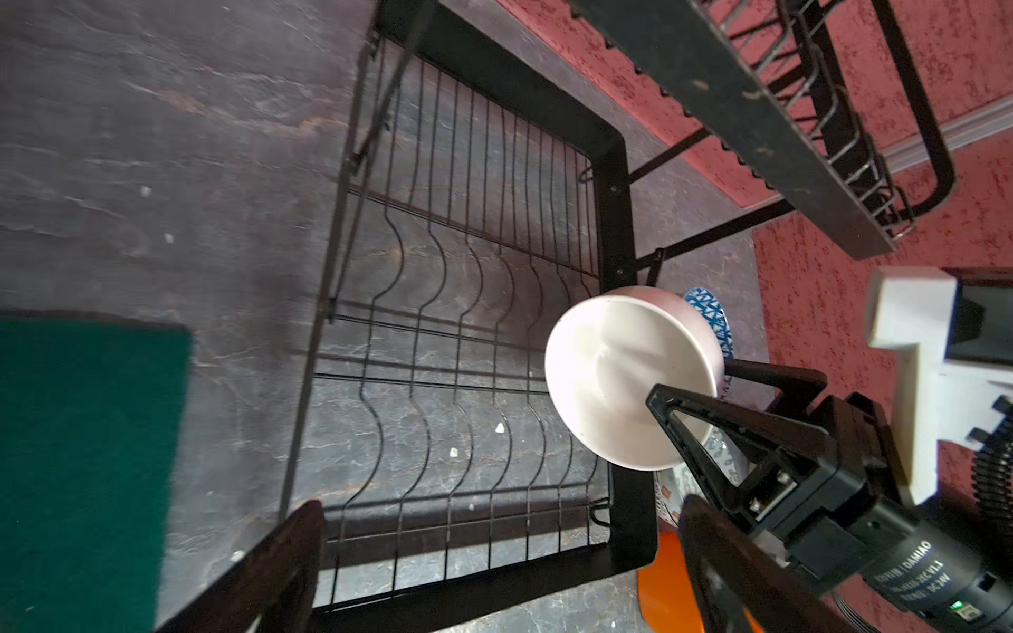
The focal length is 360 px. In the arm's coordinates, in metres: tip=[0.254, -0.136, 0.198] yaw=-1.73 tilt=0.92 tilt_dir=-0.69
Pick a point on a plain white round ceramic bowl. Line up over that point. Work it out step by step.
Plain white round ceramic bowl: pixel (631, 339)
Spot straight below the gripper: (344, 465)
Offset right in the picture ~ 0.145 m
Offset up in the picture ~ 0.075 m
Picture right, in the arm's axes = (cos(yaw), sin(yaw)) = (cos(-1.73), sin(-1.73)) = (-0.159, -0.987)
Picture up, in the arm's axes = (-sin(yaw), cos(yaw)) = (0.987, -0.159)
Move = offset right * picture right + offset up * picture up = 0.145 * (-0.159, -0.987) + 0.075 * (0.987, -0.159) = (0.051, -0.155) m
New position = tip + move = (0.254, -0.136) + (0.051, -0.155) = (0.305, -0.291) m
Distance to move = sqrt(0.051**2 + (-0.155)**2) = 0.163 m
Lined up to begin with (within 0.02 m)? 0.163 >= 0.02, so no
